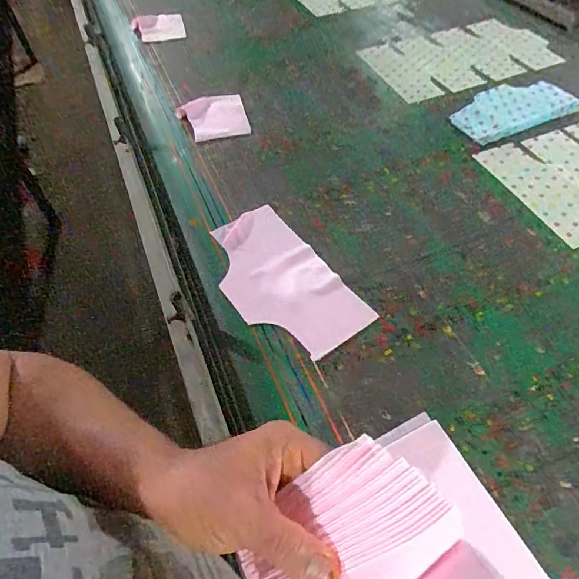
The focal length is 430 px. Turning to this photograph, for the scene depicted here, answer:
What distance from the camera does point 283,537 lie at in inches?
9.68

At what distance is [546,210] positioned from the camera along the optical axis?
2.669 feet

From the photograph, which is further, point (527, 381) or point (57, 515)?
point (527, 381)

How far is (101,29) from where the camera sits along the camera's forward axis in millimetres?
1570

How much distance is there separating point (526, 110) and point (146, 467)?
1.10 m

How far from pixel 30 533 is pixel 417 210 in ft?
2.48

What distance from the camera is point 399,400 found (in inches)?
23.66

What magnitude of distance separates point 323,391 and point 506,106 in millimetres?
817

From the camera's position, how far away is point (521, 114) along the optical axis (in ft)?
3.25

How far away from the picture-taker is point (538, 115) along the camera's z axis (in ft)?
3.27

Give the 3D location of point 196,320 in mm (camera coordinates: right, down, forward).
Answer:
(-151, 51, 704)

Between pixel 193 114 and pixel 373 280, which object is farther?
pixel 193 114

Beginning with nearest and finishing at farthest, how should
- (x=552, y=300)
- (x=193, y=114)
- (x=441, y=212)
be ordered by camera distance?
(x=552, y=300)
(x=441, y=212)
(x=193, y=114)

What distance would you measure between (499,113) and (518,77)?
0.806ft

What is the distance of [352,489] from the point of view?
10.20 inches

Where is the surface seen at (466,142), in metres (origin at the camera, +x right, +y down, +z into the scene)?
(0.391, -0.325, 0.952)

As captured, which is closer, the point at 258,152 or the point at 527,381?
the point at 527,381

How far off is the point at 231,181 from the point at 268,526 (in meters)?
0.86

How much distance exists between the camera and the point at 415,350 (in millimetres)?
643

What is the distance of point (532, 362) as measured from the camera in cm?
62.7

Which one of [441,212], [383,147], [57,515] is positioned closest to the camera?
[57,515]

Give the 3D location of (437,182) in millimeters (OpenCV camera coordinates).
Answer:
(299, -215, 871)

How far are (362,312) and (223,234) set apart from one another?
0.29m
